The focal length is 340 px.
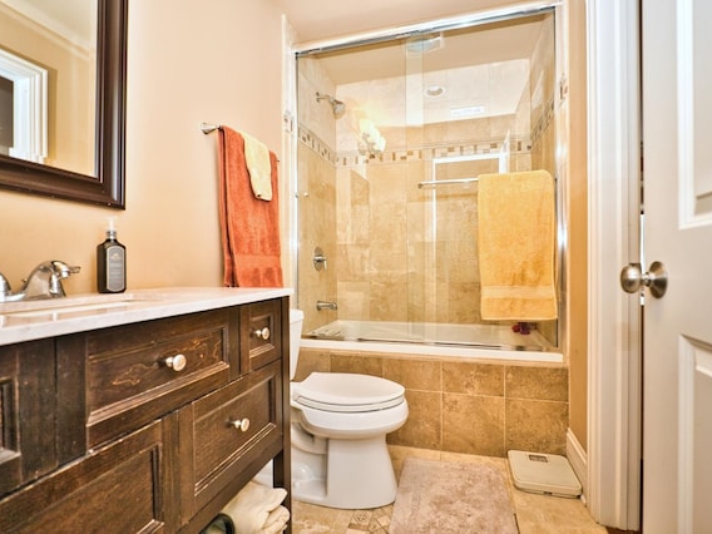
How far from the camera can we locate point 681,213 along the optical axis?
57cm

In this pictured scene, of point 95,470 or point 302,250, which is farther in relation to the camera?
point 302,250

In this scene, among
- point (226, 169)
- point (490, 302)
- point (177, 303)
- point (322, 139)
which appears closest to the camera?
point (177, 303)

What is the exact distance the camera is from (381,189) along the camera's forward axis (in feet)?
8.33

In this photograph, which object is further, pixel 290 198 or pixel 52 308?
pixel 290 198

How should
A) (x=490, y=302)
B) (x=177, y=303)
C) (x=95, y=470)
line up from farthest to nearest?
(x=490, y=302) > (x=177, y=303) > (x=95, y=470)

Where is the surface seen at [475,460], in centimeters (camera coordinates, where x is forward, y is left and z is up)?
(161, -59, -94)

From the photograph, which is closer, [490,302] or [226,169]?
[226,169]

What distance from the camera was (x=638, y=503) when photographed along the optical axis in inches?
43.9

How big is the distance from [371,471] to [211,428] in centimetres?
91

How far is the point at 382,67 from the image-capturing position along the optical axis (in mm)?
2329

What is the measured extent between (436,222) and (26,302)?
2.11m

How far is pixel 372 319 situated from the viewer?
2438mm

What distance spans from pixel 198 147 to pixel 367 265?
1.52 m

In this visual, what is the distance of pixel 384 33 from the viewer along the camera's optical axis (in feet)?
6.57

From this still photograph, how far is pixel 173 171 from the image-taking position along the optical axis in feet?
3.80

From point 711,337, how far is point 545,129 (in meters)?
1.79

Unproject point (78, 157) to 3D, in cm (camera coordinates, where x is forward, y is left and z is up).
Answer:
(91, 72, 29)

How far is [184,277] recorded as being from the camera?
1.20m

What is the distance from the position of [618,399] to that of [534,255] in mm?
846

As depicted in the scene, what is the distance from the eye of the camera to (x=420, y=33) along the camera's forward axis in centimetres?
199

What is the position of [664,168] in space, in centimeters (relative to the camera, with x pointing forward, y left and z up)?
(61, -59, 19)

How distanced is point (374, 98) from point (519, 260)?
5.28ft
